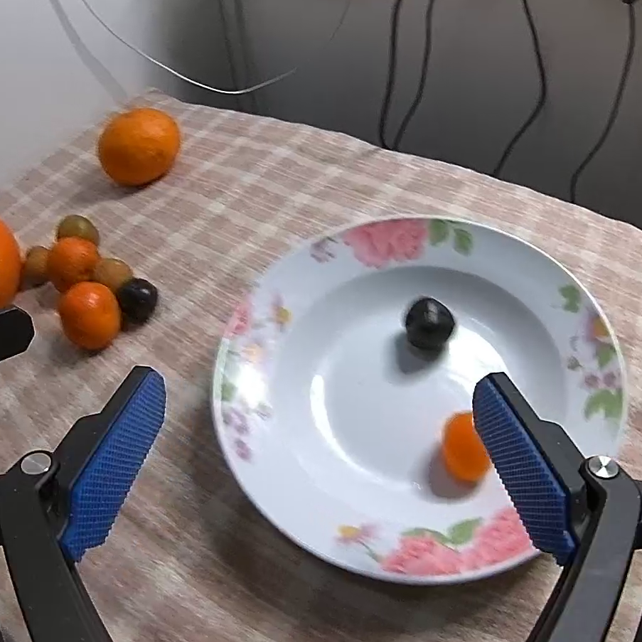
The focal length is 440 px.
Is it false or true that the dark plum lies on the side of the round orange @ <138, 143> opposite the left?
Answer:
True
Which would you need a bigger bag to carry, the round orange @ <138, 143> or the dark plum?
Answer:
The round orange
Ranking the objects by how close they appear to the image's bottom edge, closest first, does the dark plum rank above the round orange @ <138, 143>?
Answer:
Yes
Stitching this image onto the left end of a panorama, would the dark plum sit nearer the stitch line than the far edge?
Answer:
Yes
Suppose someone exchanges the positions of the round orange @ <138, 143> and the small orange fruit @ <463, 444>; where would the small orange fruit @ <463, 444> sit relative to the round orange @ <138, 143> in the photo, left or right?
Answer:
Left
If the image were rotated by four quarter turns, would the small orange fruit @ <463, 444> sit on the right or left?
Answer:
Right
